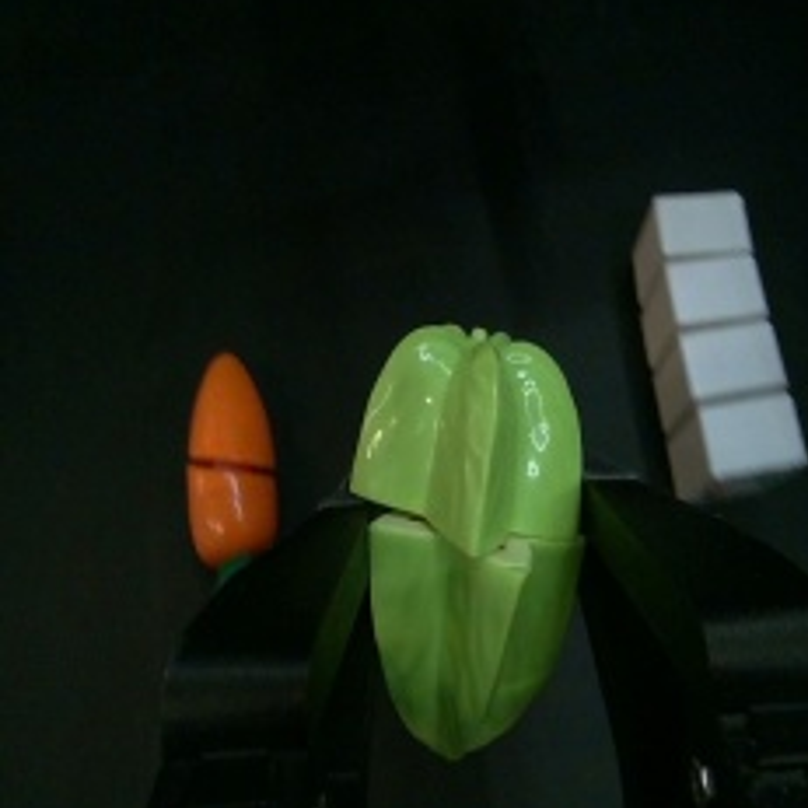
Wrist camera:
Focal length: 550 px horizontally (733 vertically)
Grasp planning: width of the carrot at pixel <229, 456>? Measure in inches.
About 1.3 in.
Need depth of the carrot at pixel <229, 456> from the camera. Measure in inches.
Depth: 8.4 in.
